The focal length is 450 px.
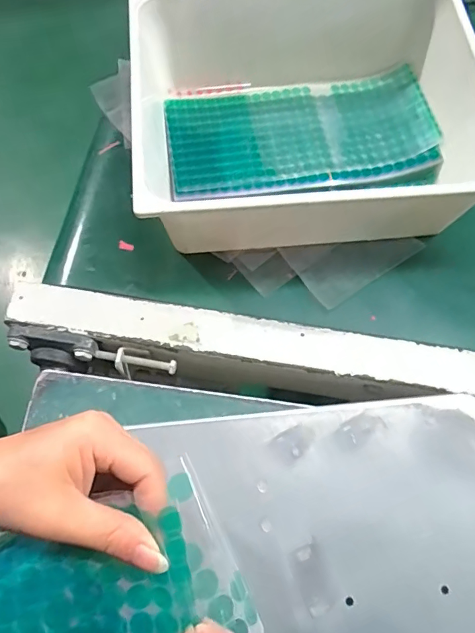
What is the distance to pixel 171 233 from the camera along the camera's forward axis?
454 mm

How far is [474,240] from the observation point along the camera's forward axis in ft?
1.680

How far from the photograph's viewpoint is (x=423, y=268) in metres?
0.499

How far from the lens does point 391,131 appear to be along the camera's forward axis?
0.547m

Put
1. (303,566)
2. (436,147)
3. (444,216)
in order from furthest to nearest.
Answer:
1. (436,147)
2. (444,216)
3. (303,566)

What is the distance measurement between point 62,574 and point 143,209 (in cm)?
27.2

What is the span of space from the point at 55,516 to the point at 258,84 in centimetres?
54.2

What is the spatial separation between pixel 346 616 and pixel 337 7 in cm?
59.1

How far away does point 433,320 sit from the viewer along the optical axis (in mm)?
486

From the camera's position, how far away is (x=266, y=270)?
499mm

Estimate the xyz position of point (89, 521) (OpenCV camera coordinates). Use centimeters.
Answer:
(-6.8, 9.4, 20.7)

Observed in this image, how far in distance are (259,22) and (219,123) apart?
0.378ft

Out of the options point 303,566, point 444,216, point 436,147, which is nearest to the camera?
point 303,566

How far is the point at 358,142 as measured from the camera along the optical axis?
54.4 centimetres

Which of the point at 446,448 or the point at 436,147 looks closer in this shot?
the point at 446,448

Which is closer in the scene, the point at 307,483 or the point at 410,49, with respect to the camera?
the point at 307,483

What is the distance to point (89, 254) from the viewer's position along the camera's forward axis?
1.648ft

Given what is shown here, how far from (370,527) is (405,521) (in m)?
0.024

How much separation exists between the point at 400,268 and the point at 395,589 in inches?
12.58

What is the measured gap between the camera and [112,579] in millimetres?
221

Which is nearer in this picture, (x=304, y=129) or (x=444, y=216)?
(x=444, y=216)

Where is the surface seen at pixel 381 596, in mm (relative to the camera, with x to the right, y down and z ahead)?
(89, 173, 279)

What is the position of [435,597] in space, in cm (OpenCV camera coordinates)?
(12.3, 17.4, 28.0)
